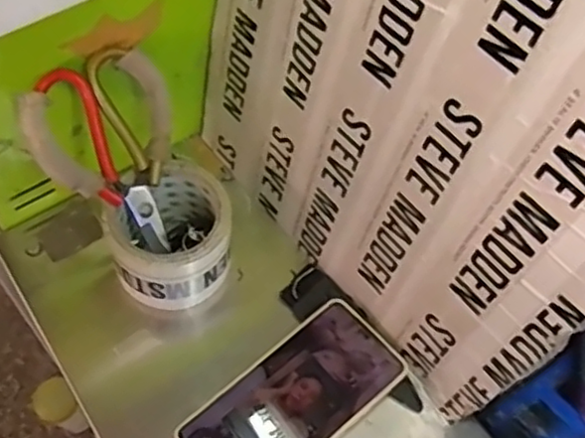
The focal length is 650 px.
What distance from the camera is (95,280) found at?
0.704 m

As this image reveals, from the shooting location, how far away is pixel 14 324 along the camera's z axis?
131.0 cm

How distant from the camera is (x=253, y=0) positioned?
1.579ft

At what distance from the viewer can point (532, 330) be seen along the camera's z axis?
1.290 ft

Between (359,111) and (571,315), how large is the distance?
0.176 meters

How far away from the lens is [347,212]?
0.495 metres

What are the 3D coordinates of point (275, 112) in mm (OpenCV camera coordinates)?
(-14, -82, 518)

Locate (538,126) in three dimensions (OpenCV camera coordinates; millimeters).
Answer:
(116, -43, 335)

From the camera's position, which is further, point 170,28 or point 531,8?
point 170,28

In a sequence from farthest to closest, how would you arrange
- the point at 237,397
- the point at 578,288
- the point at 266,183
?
the point at 266,183 > the point at 237,397 > the point at 578,288

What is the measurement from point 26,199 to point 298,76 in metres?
0.260

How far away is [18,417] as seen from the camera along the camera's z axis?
118.7 centimetres

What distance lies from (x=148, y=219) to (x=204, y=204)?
5.5 centimetres

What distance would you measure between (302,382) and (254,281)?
547 mm

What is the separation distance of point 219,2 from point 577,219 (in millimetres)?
308

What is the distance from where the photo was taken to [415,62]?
15.12 inches

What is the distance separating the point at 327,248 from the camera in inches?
21.06

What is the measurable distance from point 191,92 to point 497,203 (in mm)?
306

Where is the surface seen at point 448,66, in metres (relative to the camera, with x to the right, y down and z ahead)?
(0.081, -0.080, 0.366)

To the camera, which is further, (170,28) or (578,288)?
(170,28)

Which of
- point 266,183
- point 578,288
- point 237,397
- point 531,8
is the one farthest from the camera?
point 266,183

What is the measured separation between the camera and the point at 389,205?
44.9 cm
